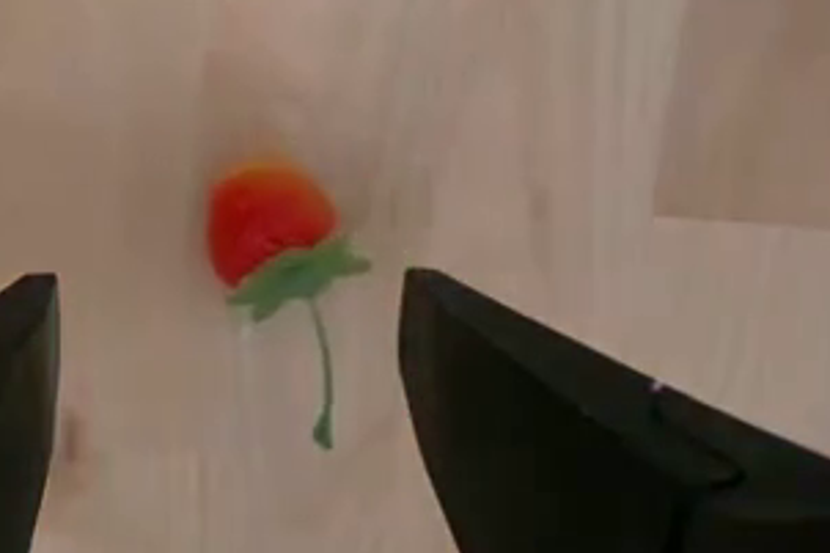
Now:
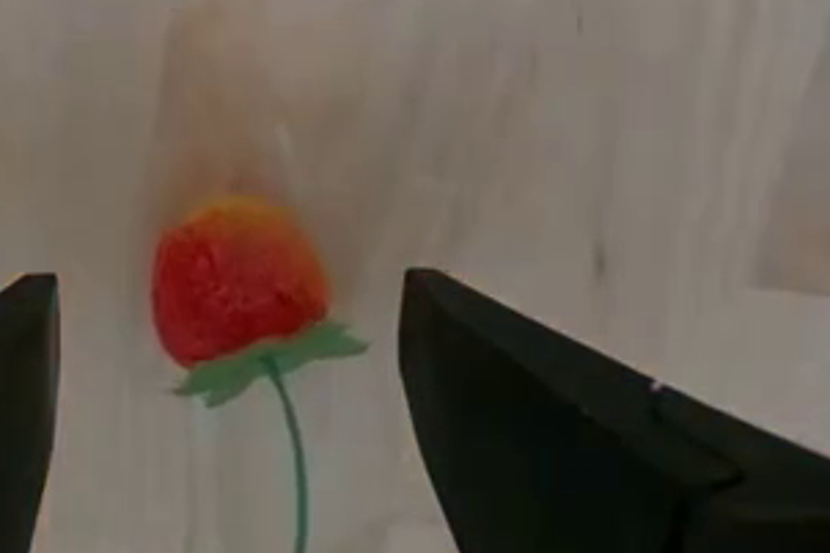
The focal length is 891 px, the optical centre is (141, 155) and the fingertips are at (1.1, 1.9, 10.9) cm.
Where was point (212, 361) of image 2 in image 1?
[253, 275]
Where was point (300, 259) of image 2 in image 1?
[313, 200]
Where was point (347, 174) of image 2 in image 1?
[344, 145]
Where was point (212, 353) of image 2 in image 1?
[252, 269]
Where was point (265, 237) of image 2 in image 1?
[286, 186]
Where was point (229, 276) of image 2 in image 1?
[261, 214]
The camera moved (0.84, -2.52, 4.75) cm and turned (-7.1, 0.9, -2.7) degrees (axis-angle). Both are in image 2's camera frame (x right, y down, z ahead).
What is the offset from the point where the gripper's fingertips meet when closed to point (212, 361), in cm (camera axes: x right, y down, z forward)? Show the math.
Same point in image 1: (253, 275)
Lens distortion: small
Corrected for the turn = (253, 275) rotated by (7.1, -0.9, 2.7) degrees = (235, 169)
Disparity in y = 169 - 361 = -192 px
Pixels from centre = 169 - 155 = 14 px
Depth = (focal length × move down - pixels from centre × move ahead) / disparity = (891 × (-2.52) - 14 × 4.75) / (-192) = (-2245.32 - 66.5) / (-192) = -2311.82 / (-192) = 12.0 cm
Right of the camera = (x - centre x) × depth / focal length = (212 - 141) × 12.0 / 891 = 1.0 cm
Down from the camera = (y - centre y) × depth / focal length = (361 - 155) × 12.0 / 891 = 2.8 cm
From the fingertips = (right, down, depth) - fingertips = (1.0, 2.8, 12.0) - (1.1, 1.9, 10.9) = (-0.1, 0.9, 1.1) cm
Would the fingertips close on that exact spot? maybe
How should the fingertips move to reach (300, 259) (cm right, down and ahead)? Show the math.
Same point in image 1: (313, 200)
Lens distortion: small
Corrected for the turn = (313, 200) rotated by (7.1, -0.9, 2.7) degrees = (299, 97)
Disparity in y = 97 - 259 = -162 px
Pixels from centre = 97 - 155 = -58 px
Depth = (focal length × move down - pixels from centre × move ahead) / disparity = (891 × (-2.52) - (-58) × 4.75) / (-162) = (-2245.32 - (-275.5)) / (-162) = -1969.82 / (-162) = 12.2 cm
Right of the camera = (x - centre x) × depth / focal length = (300 - 141) × 12.2 / 891 = 2.2 cm
Down from the camera = (y - centre y) × depth / focal length = (259 - 155) × 12.2 / 891 = 1.4 cm
From the fingertips = (right, down, depth) - fingertips = (2.2, 1.4, 12.2) - (1.1, 1.9, 10.9) = (1.1, -0.5, 1.3) cm
Would the fingertips close on that exact spot? maybe
